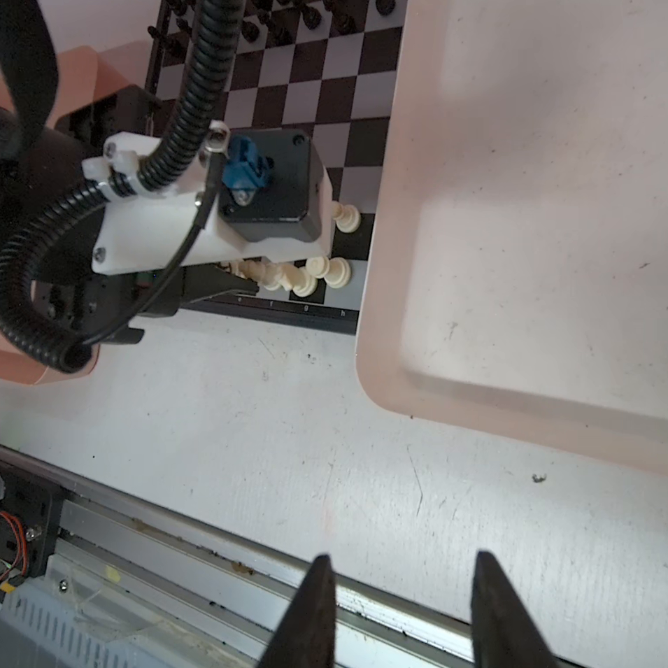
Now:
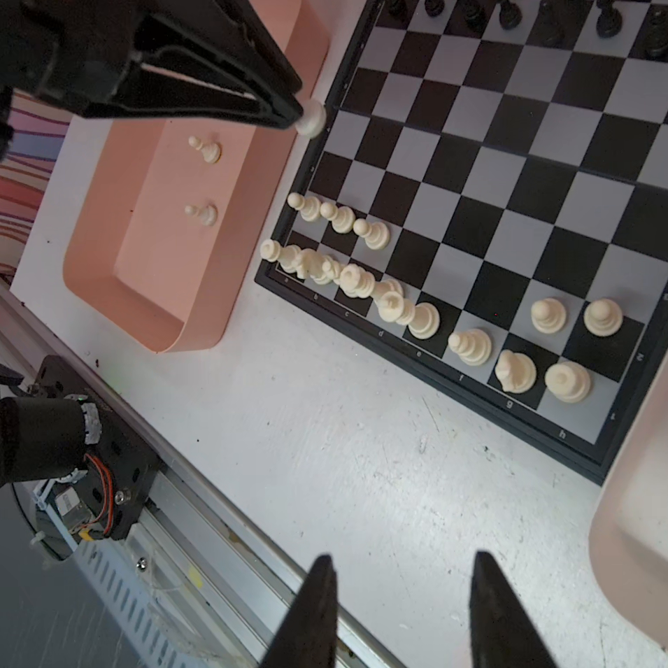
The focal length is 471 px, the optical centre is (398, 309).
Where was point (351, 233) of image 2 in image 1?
hidden
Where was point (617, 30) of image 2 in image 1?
[319, 21]
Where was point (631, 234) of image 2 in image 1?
[355, 155]
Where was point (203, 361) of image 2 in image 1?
[85, 388]
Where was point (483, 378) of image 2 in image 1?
[285, 297]
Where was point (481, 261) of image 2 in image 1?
hidden
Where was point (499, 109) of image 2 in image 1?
[257, 99]
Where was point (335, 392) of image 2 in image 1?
[194, 364]
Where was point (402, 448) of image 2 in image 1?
[251, 384]
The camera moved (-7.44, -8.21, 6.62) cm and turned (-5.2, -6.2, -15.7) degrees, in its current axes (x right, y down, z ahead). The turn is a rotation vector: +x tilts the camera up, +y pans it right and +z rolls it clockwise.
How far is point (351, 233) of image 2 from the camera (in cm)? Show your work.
Match in image 1: hidden, so can't triangulate
Depth by eye ~ 29.5 cm
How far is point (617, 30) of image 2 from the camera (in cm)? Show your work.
Match in image 1: (319, 21)
Lens distortion: small, but non-square pixels can throw off triangulation
Depth by eye ~ 23.4 cm
